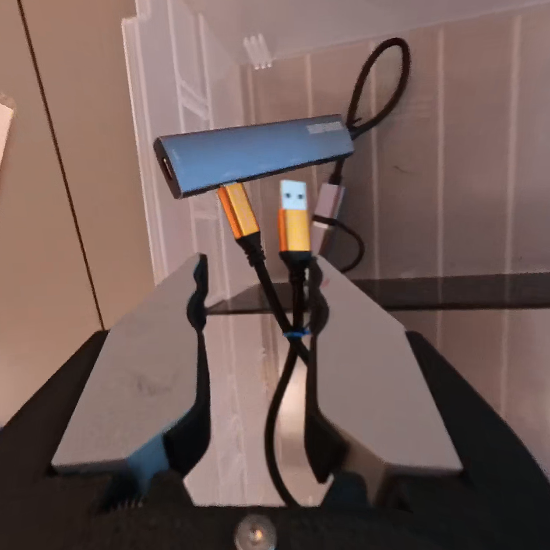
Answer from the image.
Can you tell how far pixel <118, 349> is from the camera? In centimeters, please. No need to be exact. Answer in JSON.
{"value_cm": 8}
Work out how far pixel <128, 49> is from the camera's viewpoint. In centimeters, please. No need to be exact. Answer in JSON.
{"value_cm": 12}
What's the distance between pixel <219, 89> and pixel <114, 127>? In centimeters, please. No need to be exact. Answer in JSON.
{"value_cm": 9}
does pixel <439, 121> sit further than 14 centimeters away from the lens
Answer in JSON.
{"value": true}
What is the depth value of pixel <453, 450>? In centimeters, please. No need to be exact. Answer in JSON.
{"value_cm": 7}
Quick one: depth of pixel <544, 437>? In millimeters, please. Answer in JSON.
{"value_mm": 212}
